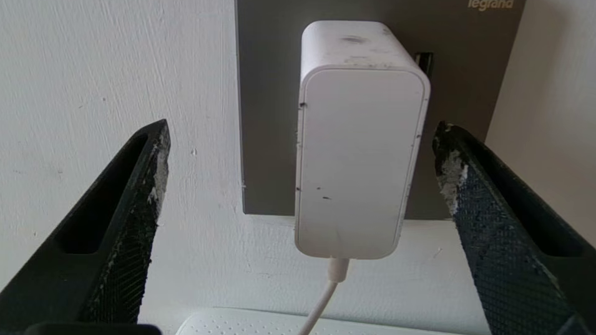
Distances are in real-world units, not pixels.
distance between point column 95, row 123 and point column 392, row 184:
119 mm
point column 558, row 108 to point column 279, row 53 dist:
102 mm
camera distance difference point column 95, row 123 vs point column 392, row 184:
51 mm
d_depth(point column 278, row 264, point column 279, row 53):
61 mm
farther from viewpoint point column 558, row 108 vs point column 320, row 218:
point column 558, row 108
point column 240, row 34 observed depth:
130 mm
